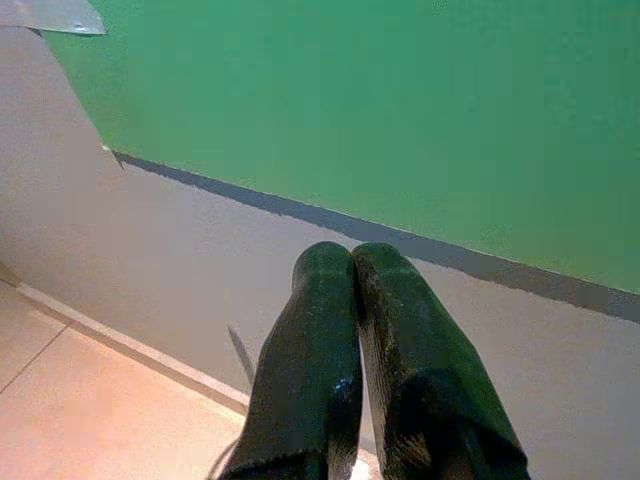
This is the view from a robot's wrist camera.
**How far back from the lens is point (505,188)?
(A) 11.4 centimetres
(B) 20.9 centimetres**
B

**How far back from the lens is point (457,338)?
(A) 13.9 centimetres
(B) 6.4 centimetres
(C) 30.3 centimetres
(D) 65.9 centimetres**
B

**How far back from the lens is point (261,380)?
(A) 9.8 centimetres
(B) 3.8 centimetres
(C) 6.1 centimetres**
C

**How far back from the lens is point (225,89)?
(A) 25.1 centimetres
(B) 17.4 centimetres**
A

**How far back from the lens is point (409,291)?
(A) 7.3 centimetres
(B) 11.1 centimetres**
A

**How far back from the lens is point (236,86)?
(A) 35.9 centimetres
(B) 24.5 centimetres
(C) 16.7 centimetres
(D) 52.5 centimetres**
B

